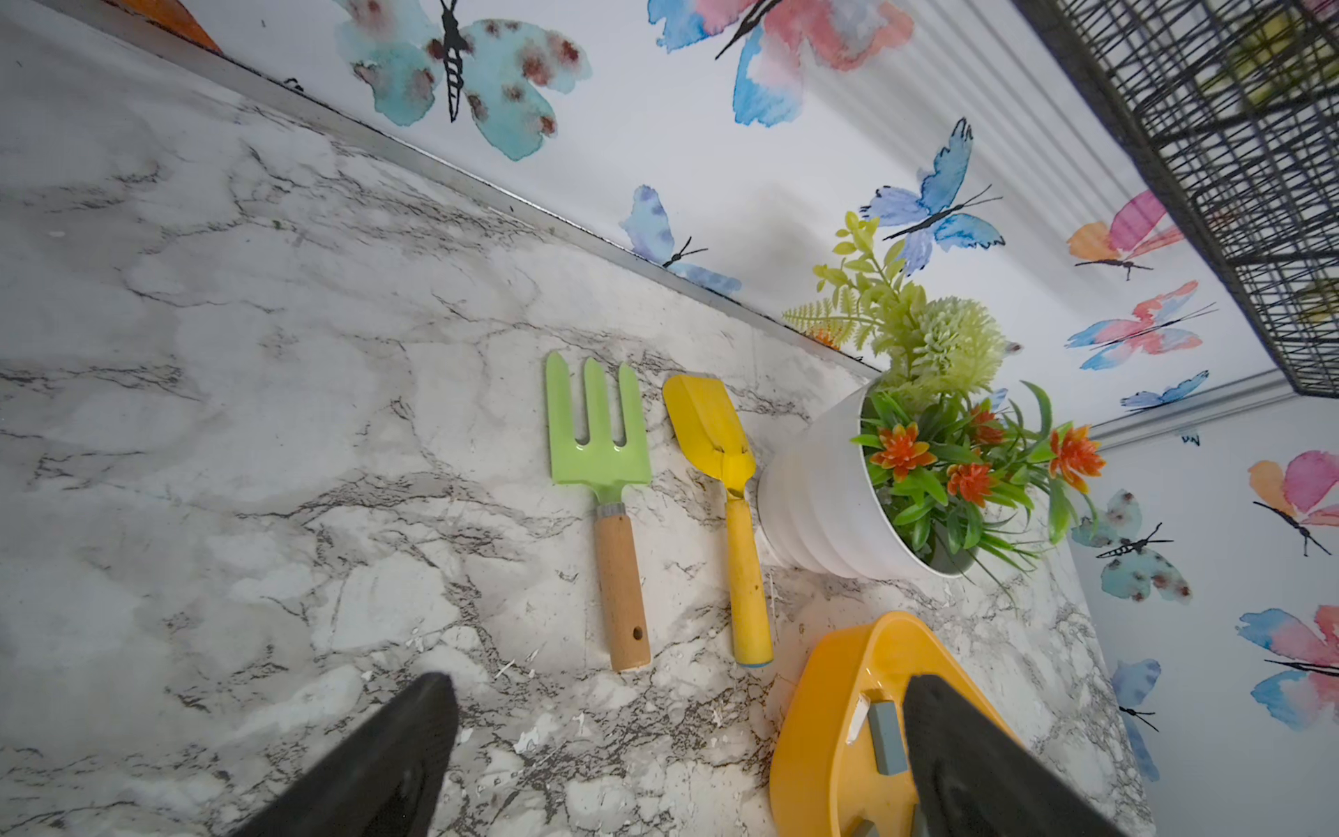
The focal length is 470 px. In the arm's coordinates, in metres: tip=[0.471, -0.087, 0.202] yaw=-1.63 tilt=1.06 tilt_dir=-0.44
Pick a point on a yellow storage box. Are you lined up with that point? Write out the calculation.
Yellow storage box: pixel (817, 725)
Where the gripper would land if lowered vertically: (471, 688)
Error right in the image ≈ 0.196 m
Error up in the image ≈ -0.019 m
Image right, in the arm's axes = (cos(yaw), sin(yaw)) = (cos(-1.63), sin(-1.63)) = (-0.059, -0.998)
Image up, in the arm's axes = (-sin(yaw), cos(yaw)) = (0.998, -0.059)
Move = error right × image right + error up × image up = 0.196 × (-0.059, -0.998) + (-0.019) × (0.998, -0.059) = (-0.031, -0.194) m
New position = tip + move = (0.471, -0.087) + (-0.031, -0.194) = (0.440, -0.281) m
Length of the move = √((-0.031)² + (-0.194)²) = 0.196 m
Lined up (within 0.02 m)? 0.196 ≥ 0.02, so no
